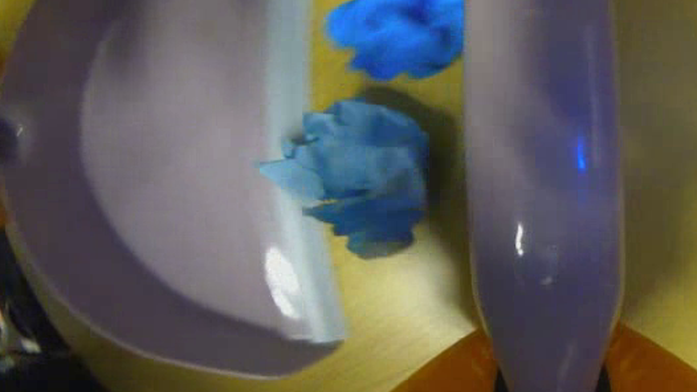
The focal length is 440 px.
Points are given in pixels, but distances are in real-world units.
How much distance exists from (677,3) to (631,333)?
0.131 metres

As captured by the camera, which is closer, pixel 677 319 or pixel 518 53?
pixel 518 53

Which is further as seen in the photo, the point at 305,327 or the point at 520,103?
the point at 305,327

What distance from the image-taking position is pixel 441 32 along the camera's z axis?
134 millimetres

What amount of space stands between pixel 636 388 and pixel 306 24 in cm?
18.5

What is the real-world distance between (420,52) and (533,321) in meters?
0.105

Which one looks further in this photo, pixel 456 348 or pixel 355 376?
pixel 355 376

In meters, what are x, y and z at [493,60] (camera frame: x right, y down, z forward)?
(0.031, -0.035, 0.087)

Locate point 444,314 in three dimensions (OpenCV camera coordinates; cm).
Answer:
(3.4, 5.3, 15.9)

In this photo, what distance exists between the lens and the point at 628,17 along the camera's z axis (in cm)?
10.9

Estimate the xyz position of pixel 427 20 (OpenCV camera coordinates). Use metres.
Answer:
(0.024, -0.069, 0.136)

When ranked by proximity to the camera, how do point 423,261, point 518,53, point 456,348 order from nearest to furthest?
1. point 518,53
2. point 456,348
3. point 423,261

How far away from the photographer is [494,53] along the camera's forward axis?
0.086 metres

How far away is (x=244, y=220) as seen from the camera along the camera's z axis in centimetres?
19.7

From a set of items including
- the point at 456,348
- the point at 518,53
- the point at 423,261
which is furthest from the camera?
the point at 423,261

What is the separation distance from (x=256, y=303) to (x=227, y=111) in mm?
101

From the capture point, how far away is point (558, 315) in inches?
3.31

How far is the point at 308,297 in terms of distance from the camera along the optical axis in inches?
7.41

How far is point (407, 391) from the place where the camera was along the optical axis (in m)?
0.098

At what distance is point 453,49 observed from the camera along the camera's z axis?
0.445ft

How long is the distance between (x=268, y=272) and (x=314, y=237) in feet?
0.118

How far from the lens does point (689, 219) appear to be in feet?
0.359

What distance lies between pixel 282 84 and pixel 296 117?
18 mm
